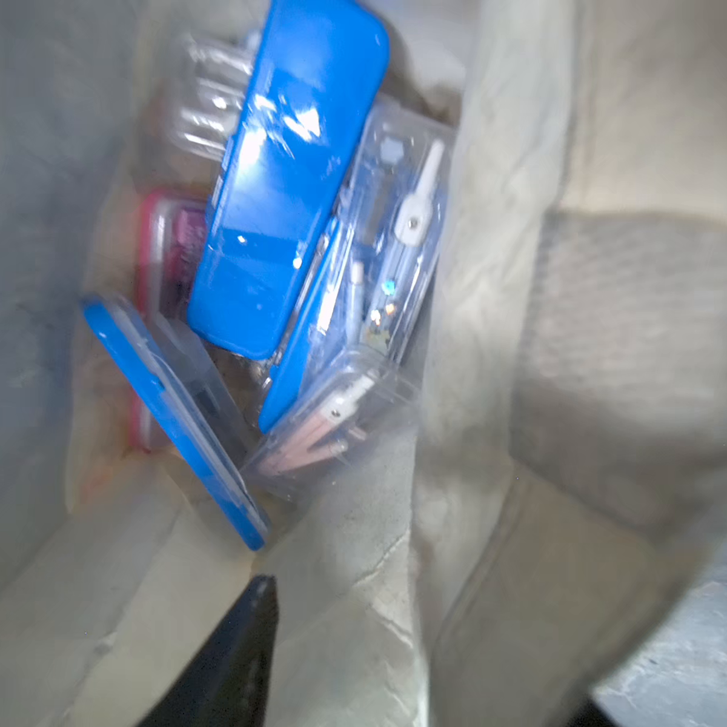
| three-part gripper move to the blue case seen at (320,64) (centimetres; positive means right and down and forward) | (-2.3, -11.1, 10.0) |
